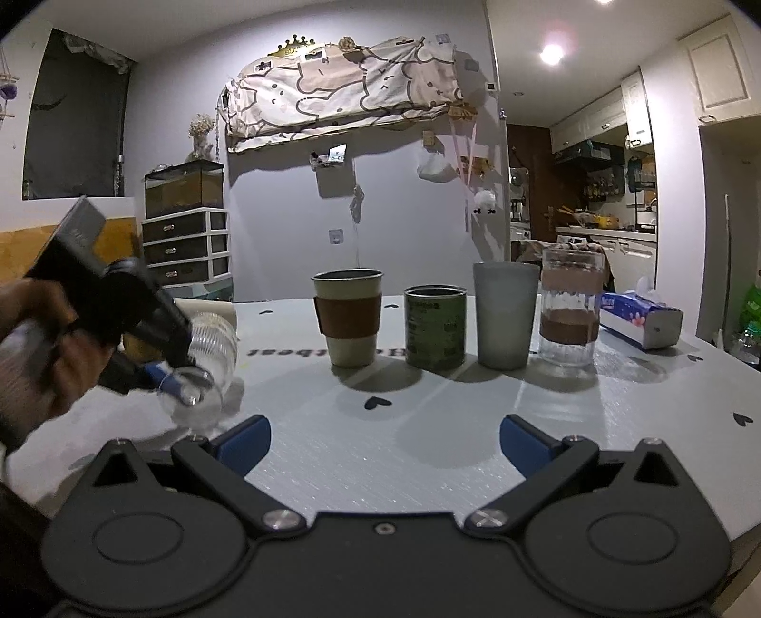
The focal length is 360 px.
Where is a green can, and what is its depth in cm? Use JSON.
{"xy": [434, 310], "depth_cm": 37.0}
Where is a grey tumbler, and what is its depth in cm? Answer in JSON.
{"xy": [505, 286], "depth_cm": 34.6}
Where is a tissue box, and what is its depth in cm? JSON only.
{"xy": [651, 324], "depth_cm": 37.7}
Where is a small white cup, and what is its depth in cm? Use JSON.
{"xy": [352, 284], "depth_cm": 36.9}
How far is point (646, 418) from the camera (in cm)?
24.6
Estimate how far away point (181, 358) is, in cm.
22.6
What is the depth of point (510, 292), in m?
0.35
